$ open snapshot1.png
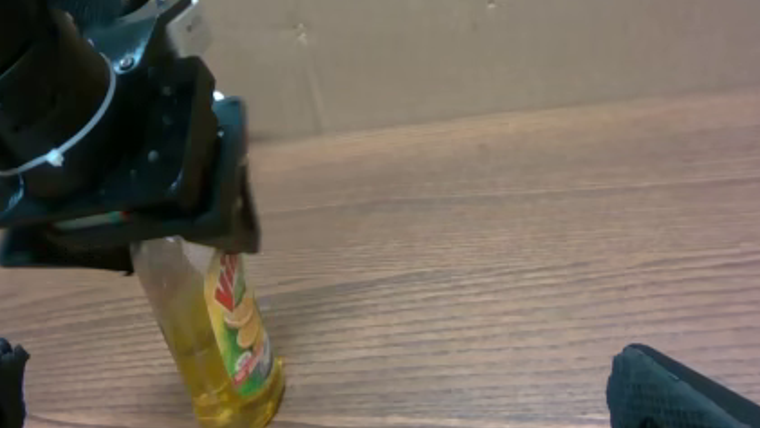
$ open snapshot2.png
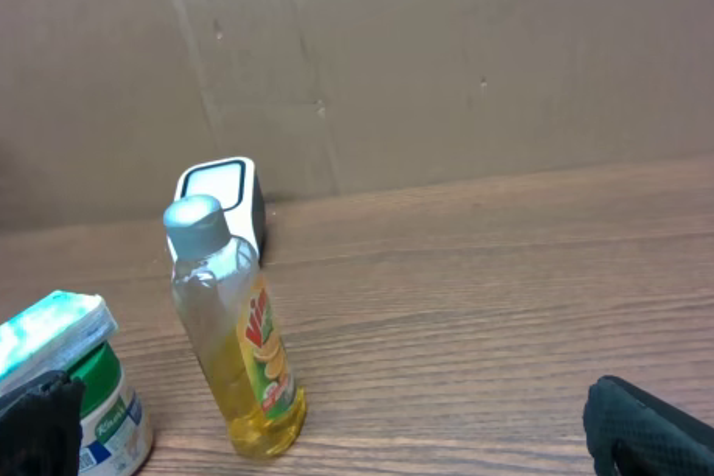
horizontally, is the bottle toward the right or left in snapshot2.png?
left
